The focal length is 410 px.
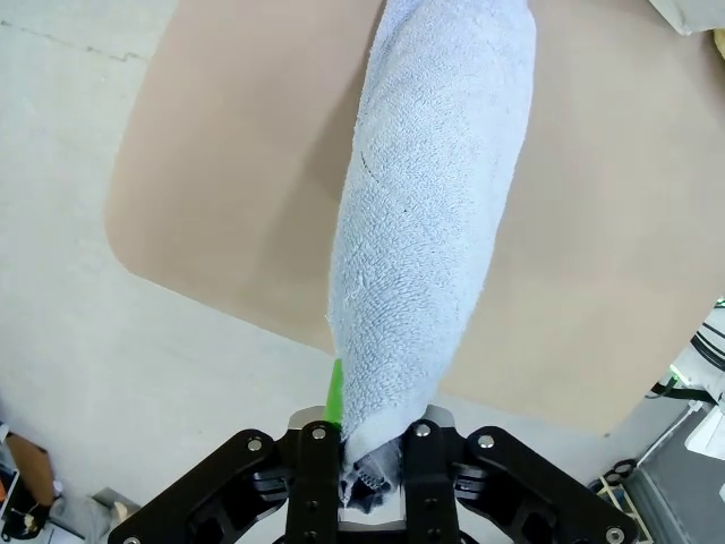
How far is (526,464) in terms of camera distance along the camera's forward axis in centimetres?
9.8

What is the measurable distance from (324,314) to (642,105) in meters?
0.301

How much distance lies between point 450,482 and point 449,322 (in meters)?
0.055

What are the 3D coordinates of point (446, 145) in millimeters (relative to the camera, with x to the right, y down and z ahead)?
(33, -50, 149)

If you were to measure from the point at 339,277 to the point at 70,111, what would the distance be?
4.098 feet

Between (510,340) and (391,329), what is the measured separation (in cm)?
24.4

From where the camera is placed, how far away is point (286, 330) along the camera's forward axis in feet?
1.011

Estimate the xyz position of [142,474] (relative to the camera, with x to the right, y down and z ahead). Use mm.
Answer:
(-1085, 979, 1669)

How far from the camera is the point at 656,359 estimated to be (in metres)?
0.386

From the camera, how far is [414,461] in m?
0.104

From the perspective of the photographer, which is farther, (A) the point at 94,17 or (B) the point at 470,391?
(A) the point at 94,17

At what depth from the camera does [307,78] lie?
8.85 inches

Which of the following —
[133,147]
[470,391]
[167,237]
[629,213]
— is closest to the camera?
[133,147]

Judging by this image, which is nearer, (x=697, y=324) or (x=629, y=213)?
(x=629, y=213)

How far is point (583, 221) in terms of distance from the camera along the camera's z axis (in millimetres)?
290

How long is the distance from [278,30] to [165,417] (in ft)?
5.390

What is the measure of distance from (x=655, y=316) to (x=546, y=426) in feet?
5.476

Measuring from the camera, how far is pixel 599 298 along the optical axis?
12.97 inches

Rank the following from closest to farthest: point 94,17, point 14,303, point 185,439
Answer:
point 94,17 → point 14,303 → point 185,439

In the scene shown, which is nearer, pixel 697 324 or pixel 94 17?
pixel 697 324

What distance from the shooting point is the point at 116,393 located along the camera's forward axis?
1.407 metres

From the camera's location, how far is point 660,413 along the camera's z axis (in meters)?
1.958

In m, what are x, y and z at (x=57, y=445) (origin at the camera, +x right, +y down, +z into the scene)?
(-1.565, 0.871, 1.569)
